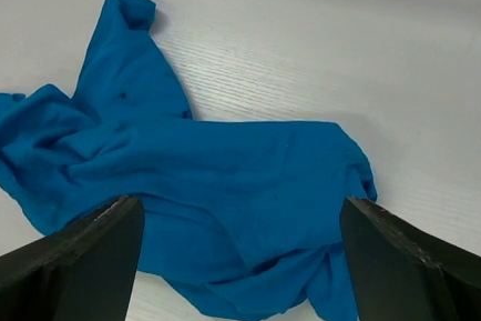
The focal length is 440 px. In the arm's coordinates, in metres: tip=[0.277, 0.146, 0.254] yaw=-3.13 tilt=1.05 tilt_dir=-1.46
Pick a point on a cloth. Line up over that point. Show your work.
Cloth: pixel (242, 197)
Spot straight below the gripper: (288, 217)
Error right in the picture ~ -0.037 m
Error up in the picture ~ 0.016 m
Picture right, in the arm's axes = (cos(yaw), sin(yaw)) = (cos(-3.13), sin(-3.13)) = (-1.000, -0.012)
Picture up, in the arm's axes = (-sin(yaw), cos(yaw)) = (0.012, -1.000)
Move = error right * picture right + error up * picture up = -0.037 * (-1.000, -0.012) + 0.016 * (0.012, -1.000) = (0.037, -0.016) m
Target = tip + move = (0.277, 0.146) + (0.037, -0.016) = (0.314, 0.130) m
Length of the move = sqrt(0.037**2 + (-0.016)**2) = 0.040 m
Lined up before moving (within 0.02 m)? 0.040 >= 0.02, so no
